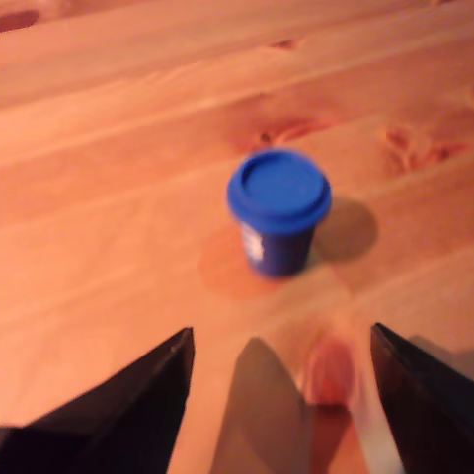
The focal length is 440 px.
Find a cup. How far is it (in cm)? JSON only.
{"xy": [277, 193], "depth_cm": 15.0}
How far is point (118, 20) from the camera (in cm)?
31.8
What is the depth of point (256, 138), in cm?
23.3
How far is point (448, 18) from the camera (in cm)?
31.7
